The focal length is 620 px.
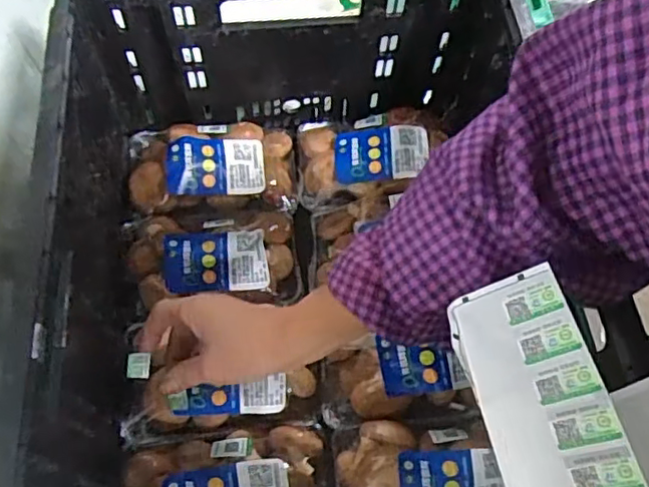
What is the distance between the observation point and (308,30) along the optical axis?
0.606 m

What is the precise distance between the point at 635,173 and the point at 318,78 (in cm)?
43.8

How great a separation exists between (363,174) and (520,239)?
33.5 cm

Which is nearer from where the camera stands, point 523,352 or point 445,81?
point 523,352

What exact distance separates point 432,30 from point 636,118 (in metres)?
0.389

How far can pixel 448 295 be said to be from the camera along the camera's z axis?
38.1cm

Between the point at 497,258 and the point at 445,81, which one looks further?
the point at 445,81

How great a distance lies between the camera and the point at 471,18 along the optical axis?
61.3 cm

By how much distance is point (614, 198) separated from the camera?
1.067 ft

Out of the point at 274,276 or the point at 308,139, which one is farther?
the point at 308,139

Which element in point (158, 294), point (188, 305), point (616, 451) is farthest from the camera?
point (158, 294)

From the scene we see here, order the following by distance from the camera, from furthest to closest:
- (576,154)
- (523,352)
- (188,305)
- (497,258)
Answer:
(188,305), (497,258), (576,154), (523,352)

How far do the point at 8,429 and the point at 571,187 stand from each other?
51.1 cm

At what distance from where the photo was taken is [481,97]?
69.4cm

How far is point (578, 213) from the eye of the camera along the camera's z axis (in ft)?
1.099

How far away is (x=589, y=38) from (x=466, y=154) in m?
0.094

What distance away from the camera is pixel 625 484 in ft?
0.761

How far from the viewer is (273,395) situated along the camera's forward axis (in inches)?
20.96

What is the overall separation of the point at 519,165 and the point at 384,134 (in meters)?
0.345

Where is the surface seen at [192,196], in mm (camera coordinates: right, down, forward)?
(-140, -49, 653)

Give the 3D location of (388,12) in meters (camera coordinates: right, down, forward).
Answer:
(0.062, -0.222, 0.597)

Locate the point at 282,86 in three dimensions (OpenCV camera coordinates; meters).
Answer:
(-0.046, -0.170, 0.672)

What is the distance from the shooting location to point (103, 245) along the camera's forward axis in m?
0.636
